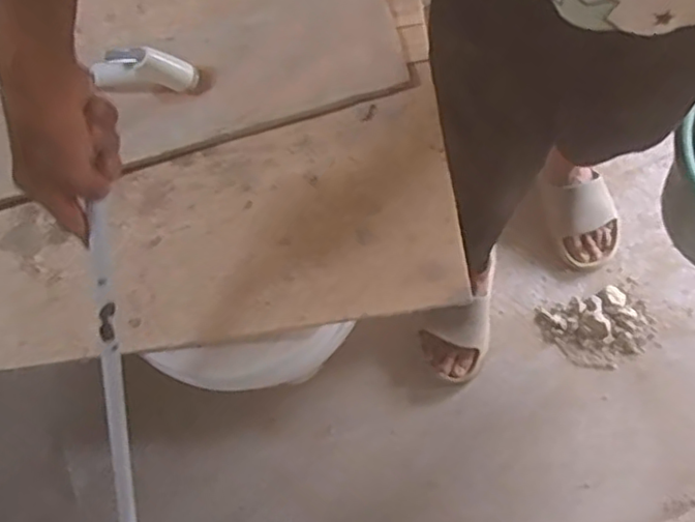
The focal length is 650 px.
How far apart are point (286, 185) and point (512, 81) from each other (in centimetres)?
24.1

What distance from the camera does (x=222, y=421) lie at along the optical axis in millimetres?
1004

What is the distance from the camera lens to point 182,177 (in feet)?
2.265

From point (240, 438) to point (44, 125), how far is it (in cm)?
66.9

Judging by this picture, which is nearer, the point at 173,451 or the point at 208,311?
the point at 208,311

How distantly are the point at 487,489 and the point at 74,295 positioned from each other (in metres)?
0.647

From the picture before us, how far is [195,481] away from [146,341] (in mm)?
420

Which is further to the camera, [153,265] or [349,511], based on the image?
[349,511]

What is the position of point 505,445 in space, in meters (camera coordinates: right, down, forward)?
(0.242, 0.284, 0.990)

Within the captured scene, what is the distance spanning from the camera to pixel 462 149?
0.612 m

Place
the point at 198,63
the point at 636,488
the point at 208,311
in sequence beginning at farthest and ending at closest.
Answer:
the point at 636,488
the point at 198,63
the point at 208,311

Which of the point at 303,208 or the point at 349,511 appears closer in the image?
the point at 303,208

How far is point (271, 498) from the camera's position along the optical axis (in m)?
0.979

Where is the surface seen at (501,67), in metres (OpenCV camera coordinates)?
(0.134, -0.168, 0.567)

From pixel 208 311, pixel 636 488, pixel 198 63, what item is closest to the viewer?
pixel 208 311

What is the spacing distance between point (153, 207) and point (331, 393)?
461 millimetres

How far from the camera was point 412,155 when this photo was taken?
0.641 m

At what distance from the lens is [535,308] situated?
42.45 inches

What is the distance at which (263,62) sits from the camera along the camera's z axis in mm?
698

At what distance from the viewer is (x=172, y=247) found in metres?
0.674

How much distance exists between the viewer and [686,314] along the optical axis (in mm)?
1044

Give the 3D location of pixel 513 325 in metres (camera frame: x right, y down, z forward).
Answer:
(0.276, 0.107, 1.071)

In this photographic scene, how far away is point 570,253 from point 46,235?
79.5 cm
